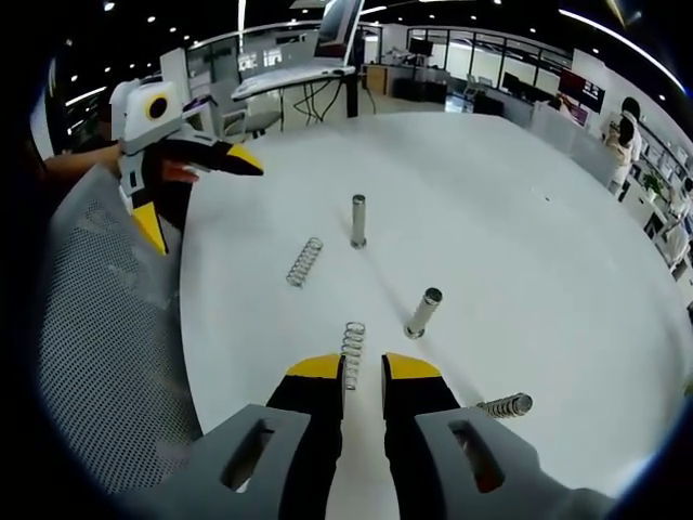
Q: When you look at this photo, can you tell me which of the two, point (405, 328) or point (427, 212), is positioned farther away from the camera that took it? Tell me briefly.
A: Measured from the camera, the farther of point (405, 328) and point (427, 212) is point (427, 212).
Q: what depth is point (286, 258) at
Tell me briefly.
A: The z-distance from the camera to point (286, 258) is 9.0in.
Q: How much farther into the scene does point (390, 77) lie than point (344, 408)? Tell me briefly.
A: From the camera, point (390, 77) is more distant than point (344, 408) by 143.1in.
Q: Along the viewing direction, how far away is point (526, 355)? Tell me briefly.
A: Looking through the camera, point (526, 355) is about 6.0in away.
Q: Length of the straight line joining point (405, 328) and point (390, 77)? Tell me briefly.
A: As the crow flies, point (405, 328) to point (390, 77) is 208.4in.
